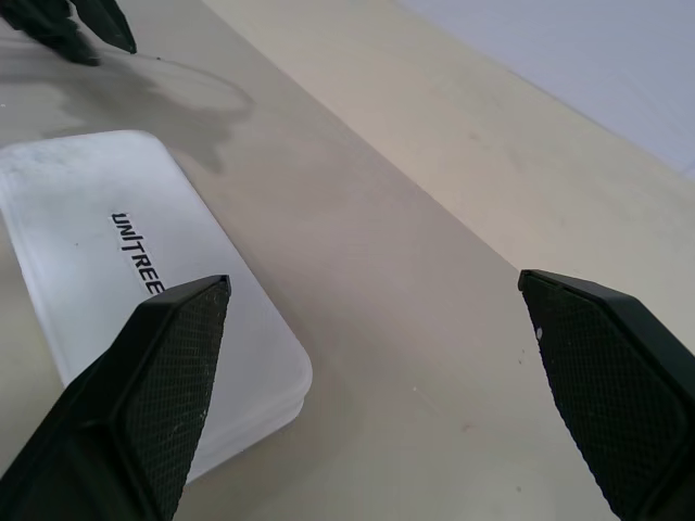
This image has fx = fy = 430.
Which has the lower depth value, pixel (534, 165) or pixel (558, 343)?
Looking at pixel (534, 165) and pixel (558, 343), what sits nearer the lens is pixel (558, 343).
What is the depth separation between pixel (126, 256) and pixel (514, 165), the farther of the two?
Seen from the camera, pixel (514, 165) lies further off than pixel (126, 256) by about 26.4 cm.
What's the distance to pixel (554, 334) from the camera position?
The distance between the lens and pixel (554, 334) is 8.7 cm.
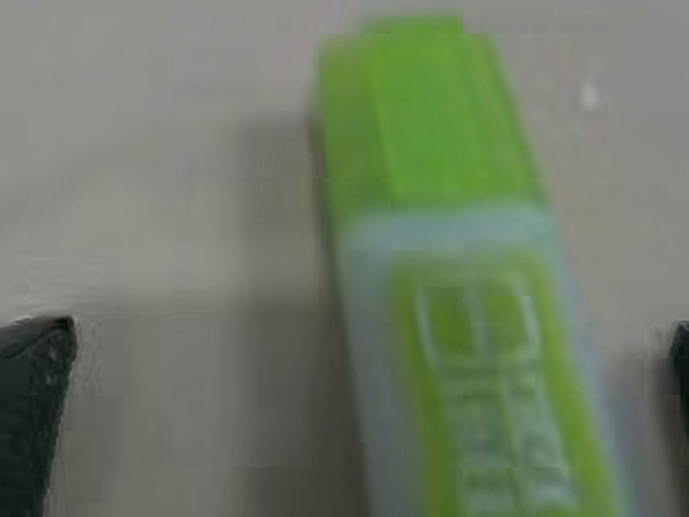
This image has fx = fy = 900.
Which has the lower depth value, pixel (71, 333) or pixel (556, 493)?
Looking at pixel (71, 333) and pixel (556, 493), what sits nearer the lens is pixel (556, 493).
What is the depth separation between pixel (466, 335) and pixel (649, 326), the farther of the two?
Seen from the camera, pixel (649, 326) lies further off than pixel (466, 335) by about 2.4 cm.
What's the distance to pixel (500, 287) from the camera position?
The distance between the lens and pixel (500, 287) is 9.1 cm.
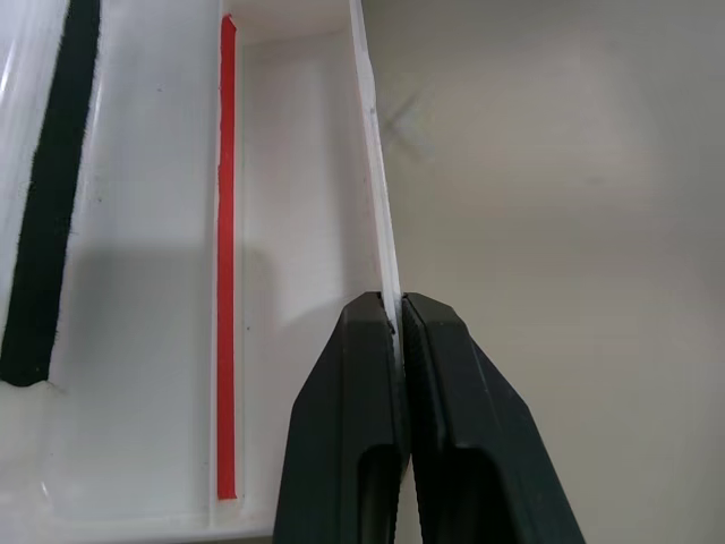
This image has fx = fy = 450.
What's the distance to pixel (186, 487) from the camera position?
The distance between the lens and pixel (186, 487) is 9.7 cm.
